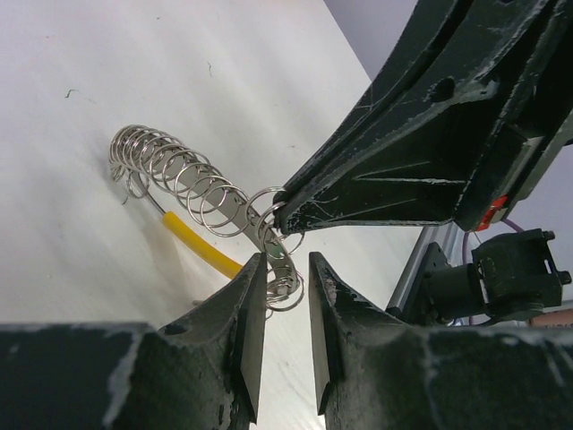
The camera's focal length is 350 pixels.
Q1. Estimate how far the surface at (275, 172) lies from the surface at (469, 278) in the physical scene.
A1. 0.260 metres

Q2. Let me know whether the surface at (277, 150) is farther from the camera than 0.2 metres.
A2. yes

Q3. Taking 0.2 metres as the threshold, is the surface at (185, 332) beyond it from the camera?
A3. no

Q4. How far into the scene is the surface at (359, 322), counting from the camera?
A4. 0.076 metres

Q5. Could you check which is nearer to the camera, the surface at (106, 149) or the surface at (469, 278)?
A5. the surface at (106, 149)

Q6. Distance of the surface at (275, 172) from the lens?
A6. 0.338 metres

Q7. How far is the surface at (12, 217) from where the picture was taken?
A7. 0.178 metres

